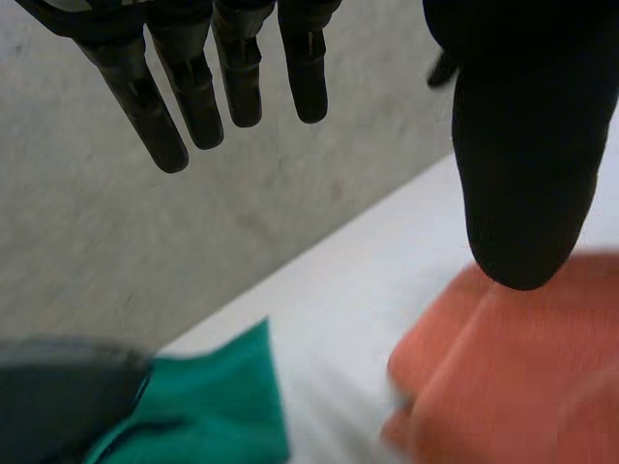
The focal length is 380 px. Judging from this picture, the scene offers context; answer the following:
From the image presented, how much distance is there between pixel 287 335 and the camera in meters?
0.46

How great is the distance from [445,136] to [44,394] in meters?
0.84

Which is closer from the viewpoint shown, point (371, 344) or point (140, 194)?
point (371, 344)

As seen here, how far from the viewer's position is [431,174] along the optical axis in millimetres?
785

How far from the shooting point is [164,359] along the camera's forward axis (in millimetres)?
487

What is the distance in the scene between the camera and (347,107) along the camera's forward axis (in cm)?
74.9

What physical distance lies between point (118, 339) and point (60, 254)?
0.530ft

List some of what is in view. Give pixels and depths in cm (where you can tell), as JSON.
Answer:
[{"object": "teal cloth", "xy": [208, 400], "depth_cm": 39.4}, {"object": "orange towel", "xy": [522, 378]}]

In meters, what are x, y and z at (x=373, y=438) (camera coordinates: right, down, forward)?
(0.045, 0.144, 0.266)

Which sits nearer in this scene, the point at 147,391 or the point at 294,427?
the point at 294,427

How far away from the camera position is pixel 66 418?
0.848ft

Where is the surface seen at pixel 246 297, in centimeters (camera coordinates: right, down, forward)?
(-11.2, 10.8, 66.4)

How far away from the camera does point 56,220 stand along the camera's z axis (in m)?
0.56

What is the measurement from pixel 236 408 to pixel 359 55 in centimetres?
67.3

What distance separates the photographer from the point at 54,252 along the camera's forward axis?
568 mm

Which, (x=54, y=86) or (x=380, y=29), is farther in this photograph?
(x=380, y=29)

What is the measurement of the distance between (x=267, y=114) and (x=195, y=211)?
0.708 feet

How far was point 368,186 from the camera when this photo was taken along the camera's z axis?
0.78m
